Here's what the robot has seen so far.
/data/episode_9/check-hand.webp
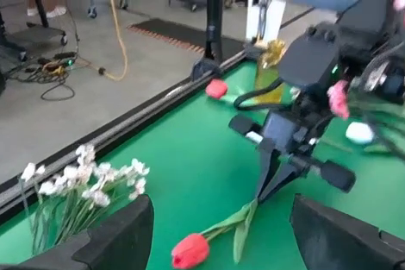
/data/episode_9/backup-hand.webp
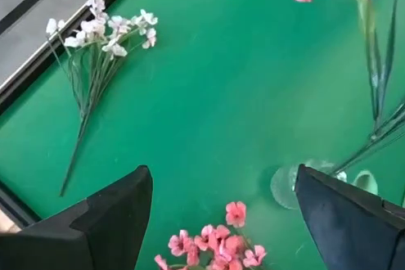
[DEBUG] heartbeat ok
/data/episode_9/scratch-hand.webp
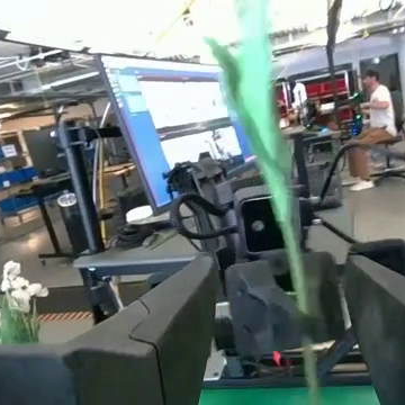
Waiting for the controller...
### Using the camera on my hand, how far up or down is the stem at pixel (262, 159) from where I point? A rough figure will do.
Up: 20 mm.

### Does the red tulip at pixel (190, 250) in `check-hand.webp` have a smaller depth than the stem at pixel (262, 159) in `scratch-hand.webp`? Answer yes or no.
No.

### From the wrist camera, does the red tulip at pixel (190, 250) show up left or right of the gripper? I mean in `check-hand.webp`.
Left.

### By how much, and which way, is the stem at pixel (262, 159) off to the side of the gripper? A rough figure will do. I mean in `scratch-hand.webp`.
Left: 4 mm.

